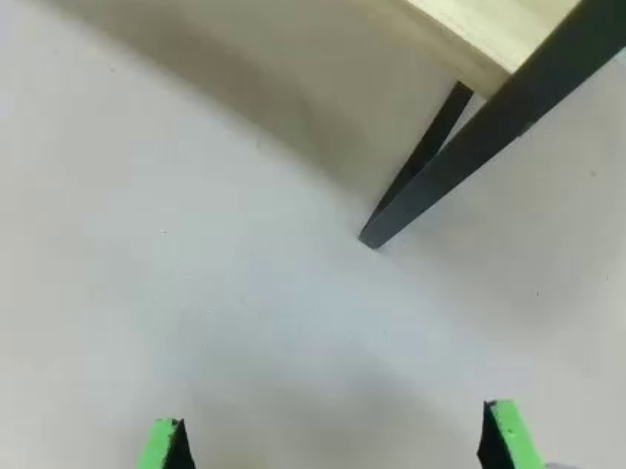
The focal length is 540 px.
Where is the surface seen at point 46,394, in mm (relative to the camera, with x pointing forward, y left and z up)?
(220, 122, -73)

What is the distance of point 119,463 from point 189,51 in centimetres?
20.6

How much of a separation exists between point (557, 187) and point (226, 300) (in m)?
0.185

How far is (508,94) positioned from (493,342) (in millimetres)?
172

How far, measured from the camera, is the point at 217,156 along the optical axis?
25.3 cm

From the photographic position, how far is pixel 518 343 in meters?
0.254

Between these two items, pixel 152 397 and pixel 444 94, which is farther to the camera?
pixel 444 94

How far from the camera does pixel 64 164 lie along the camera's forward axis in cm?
24.3

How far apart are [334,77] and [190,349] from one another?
0.499ft

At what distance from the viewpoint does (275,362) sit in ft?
0.778

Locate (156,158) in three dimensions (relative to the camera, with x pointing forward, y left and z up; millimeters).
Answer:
(249, 74, 37)

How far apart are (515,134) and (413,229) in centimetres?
14.0

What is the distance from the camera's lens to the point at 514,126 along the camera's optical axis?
118mm

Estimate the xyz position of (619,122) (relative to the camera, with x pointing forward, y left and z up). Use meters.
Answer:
(0.291, -0.189, 0.071)

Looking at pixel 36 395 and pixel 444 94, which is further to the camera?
pixel 444 94

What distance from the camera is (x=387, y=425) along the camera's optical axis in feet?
0.781

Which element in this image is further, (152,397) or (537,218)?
(537,218)

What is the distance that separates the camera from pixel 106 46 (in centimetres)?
25.8

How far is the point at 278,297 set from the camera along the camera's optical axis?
0.243 metres

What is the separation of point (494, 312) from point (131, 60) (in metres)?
0.223

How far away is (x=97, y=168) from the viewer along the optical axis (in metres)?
0.245
